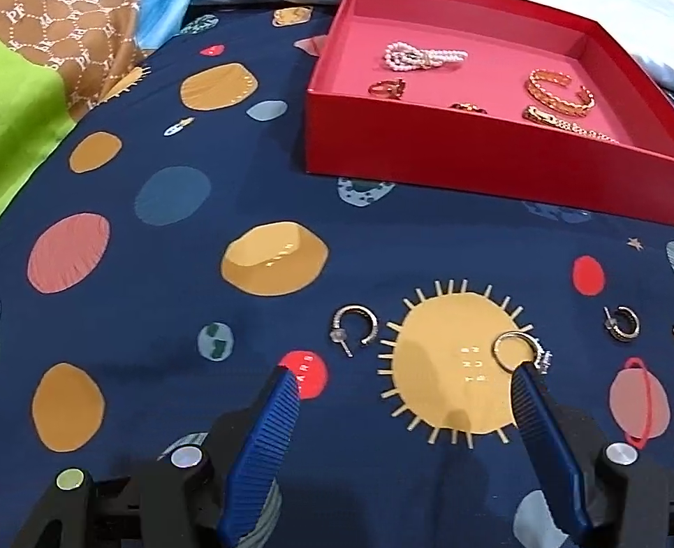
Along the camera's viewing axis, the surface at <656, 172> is 17.9 centimetres out.
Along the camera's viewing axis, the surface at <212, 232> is 19.3 centimetres out.
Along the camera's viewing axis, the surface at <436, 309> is 17.4 centimetres out.
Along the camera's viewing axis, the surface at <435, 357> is 16.3 centimetres out.
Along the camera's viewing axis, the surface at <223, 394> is 14.9 centimetres out.
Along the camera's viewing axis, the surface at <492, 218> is 20.3 centimetres out.
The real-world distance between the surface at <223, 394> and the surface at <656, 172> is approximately 23.5 centimetres.
